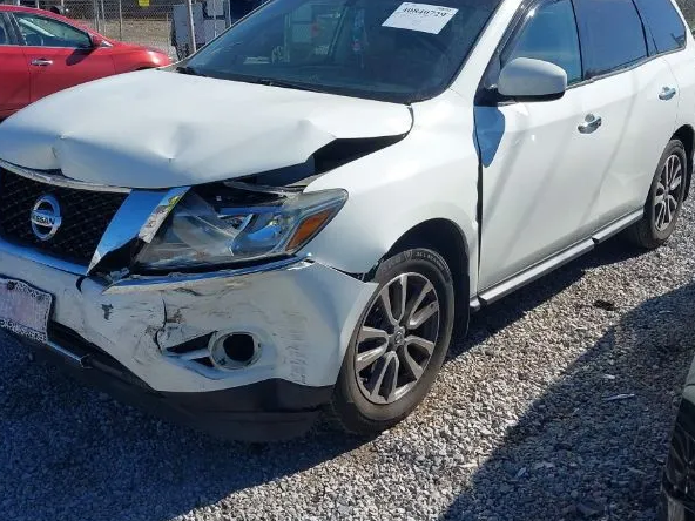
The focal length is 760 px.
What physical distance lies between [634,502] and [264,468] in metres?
1.37

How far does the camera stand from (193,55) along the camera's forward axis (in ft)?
14.0

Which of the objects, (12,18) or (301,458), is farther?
(12,18)

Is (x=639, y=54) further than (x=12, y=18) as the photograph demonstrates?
No

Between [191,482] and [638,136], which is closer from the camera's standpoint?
[191,482]

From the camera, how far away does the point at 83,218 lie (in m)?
2.75

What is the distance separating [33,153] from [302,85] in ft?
4.00

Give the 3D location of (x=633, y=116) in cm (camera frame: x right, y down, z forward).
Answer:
(168, -85, 439)

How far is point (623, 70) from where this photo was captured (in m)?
4.38

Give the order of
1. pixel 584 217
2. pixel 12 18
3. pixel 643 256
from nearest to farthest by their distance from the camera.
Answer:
pixel 584 217, pixel 643 256, pixel 12 18

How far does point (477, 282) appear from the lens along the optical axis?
3418 mm

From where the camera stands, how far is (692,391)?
6.59 feet

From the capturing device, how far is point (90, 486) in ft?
9.44

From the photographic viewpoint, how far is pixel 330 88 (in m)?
3.43

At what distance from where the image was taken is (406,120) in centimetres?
302

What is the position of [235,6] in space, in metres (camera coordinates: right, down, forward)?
(-3.06, -6.94, 20.57)

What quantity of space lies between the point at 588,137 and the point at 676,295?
1289 millimetres

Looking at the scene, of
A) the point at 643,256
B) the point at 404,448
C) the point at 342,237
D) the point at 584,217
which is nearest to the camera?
the point at 342,237

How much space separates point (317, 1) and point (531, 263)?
1.83 m

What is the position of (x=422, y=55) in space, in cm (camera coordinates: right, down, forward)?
(35, -95, 349)

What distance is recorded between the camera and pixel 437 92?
3230 mm

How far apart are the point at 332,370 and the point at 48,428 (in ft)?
4.26

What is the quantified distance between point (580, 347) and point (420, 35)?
70.1 inches
